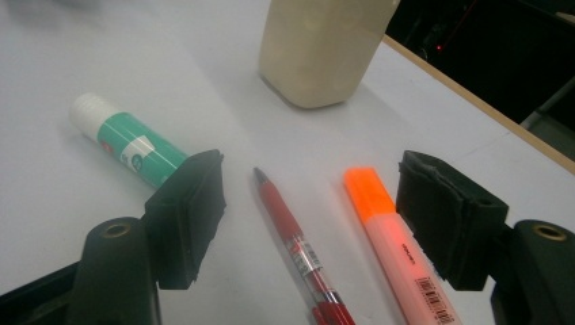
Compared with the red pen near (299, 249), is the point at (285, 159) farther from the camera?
yes

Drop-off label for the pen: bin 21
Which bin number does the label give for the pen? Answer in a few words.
Bin 21

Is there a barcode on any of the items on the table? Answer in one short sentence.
Yes, one of the items has a barcode on it.

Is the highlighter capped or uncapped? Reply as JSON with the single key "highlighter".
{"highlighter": "capped"}

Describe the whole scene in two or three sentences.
A white table holds a green-and-white glue stick, a red pen, an orange highlighter and a beige container. Two black gripper fingers reach into view from the bottom corners. The area beyond the table's edge is dark.

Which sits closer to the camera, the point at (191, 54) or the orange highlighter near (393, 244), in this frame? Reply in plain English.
The orange highlighter near (393, 244) is closer to the camera.

